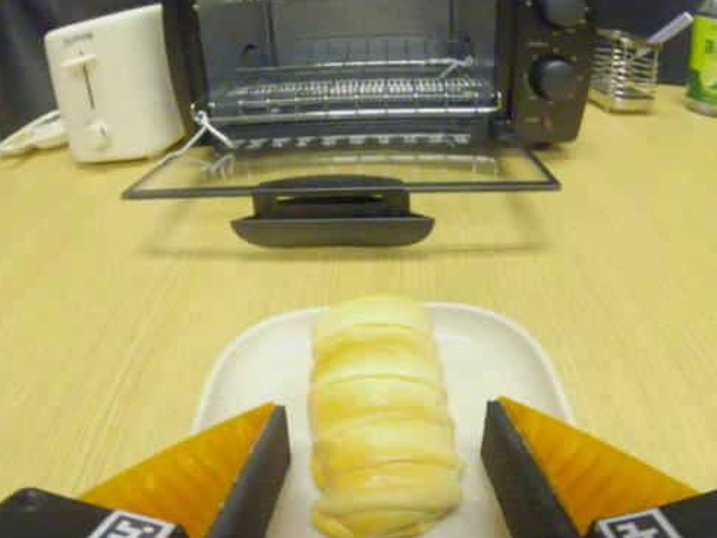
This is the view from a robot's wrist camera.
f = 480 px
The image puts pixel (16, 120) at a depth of 73.2cm.
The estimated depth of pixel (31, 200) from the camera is 37.4cm.
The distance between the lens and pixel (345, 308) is 18.7cm.
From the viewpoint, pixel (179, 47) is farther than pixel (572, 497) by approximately 22.7cm.
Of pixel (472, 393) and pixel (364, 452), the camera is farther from pixel (472, 393).
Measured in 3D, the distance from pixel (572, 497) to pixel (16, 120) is 104.5cm.
